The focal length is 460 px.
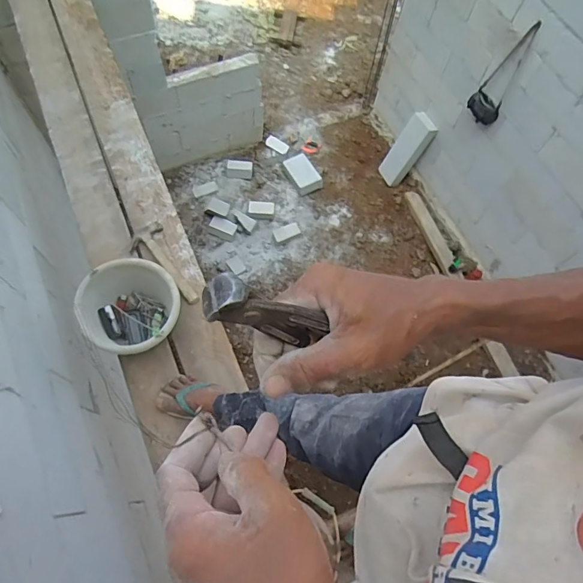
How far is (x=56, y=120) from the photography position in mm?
1725

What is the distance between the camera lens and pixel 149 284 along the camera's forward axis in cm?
131.1

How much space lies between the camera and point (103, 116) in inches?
67.87

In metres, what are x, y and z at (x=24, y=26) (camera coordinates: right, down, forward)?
(-1.133, -1.126, 1.930)

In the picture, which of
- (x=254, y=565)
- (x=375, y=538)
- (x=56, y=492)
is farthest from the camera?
(x=56, y=492)

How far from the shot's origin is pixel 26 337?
48.07 inches

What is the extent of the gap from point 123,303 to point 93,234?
29.1 cm

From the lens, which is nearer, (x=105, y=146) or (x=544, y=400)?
(x=544, y=400)

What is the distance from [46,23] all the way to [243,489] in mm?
2345

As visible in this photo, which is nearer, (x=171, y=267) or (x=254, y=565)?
(x=254, y=565)

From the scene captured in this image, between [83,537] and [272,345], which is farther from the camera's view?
[83,537]

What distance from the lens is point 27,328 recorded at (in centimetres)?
125.6

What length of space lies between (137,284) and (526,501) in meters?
1.194

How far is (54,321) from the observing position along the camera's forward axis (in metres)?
1.528

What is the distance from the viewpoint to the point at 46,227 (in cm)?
191.8

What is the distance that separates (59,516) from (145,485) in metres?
0.734

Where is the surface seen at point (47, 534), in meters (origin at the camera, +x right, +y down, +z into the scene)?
(-0.463, 0.461, 0.864)

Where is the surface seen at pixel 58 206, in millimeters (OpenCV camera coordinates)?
(-1142, -419, 2230)

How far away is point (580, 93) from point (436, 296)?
104.20 inches

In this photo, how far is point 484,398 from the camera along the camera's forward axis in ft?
1.434

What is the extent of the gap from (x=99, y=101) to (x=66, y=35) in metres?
0.440

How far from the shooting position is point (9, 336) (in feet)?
3.607

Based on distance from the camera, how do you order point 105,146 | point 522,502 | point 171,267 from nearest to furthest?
point 522,502 → point 171,267 → point 105,146
